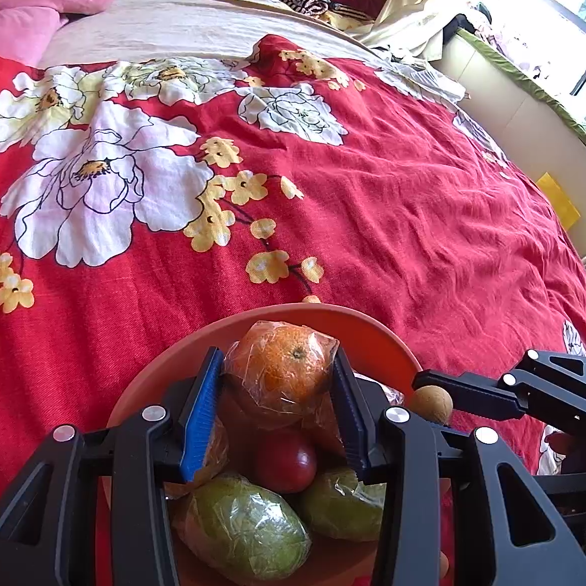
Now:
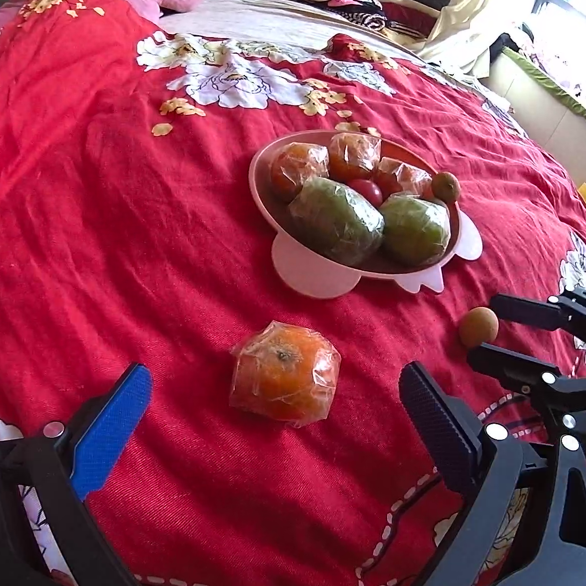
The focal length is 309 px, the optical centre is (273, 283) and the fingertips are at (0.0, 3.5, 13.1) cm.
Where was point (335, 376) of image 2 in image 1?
out of view
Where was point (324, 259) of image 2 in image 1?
out of view
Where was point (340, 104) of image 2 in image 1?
[256, 205]
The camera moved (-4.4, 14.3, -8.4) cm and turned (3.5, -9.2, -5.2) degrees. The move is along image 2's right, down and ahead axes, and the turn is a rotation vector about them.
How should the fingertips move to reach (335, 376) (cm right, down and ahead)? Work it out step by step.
In image 1: out of view, so can't triangulate
Depth ≈ 11.8 cm
Right of the camera ≈ 2.5 cm
Down from the camera ≈ 3.7 cm
Offset = (right, down, depth) - fingertips = (2.5, 3.7, 11.8) - (0.0, 3.5, 13.1) = (2.5, 0.2, -1.3) cm
Between the fingers? maybe
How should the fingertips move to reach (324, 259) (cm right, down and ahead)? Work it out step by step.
In image 1: out of view, so can't triangulate
Depth ≈ 15.6 cm
Right of the camera = (x - centre x) · depth / focal length = (324 - 273) · 15.6 / 309 = 2.6 cm
Down from the camera = (y - centre y) · depth / focal length = (259 - 283) · 15.6 / 309 = -1.2 cm
Offset = (right, down, depth) - fingertips = (2.6, -1.2, 15.6) - (0.0, 3.5, 13.1) = (2.6, -4.7, 2.5) cm
Between the fingers? no
